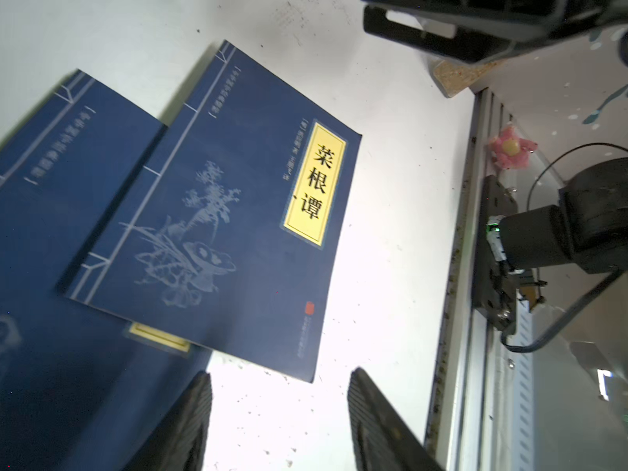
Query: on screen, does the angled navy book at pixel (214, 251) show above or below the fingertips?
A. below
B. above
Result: B
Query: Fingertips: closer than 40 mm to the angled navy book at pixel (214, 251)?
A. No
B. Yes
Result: A
